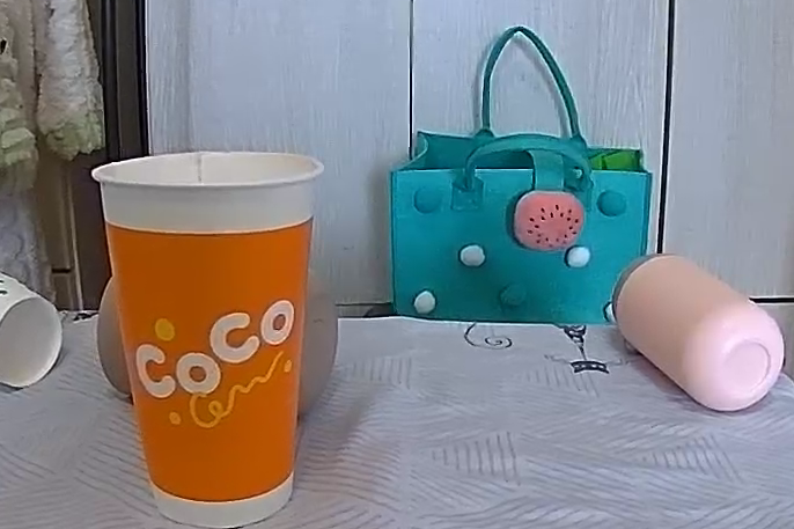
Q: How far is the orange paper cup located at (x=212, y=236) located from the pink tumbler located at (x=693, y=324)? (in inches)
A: 10.1
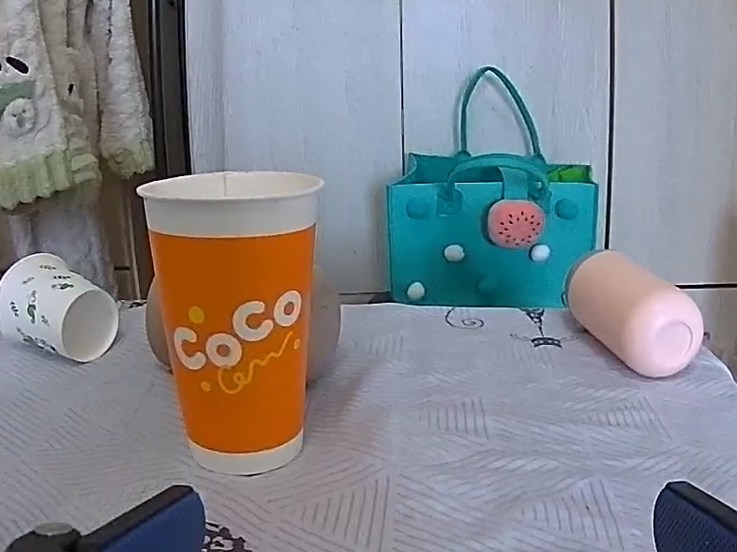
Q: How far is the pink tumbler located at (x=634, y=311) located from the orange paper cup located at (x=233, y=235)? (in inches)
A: 10.0
